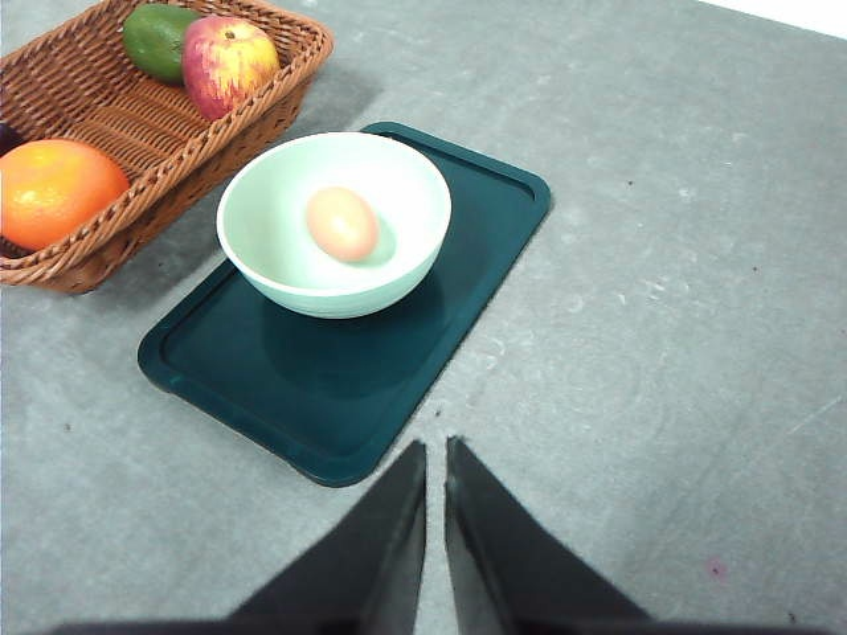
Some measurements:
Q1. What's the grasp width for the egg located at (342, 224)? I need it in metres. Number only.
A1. 0.054

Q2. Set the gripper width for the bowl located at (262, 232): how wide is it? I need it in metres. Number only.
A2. 0.127

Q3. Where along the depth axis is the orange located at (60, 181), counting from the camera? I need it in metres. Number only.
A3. 0.356

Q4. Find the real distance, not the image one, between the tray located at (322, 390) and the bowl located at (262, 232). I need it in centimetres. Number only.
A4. 10.5

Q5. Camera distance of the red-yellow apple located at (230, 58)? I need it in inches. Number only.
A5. 16.4

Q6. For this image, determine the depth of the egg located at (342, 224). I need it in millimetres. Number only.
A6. 385

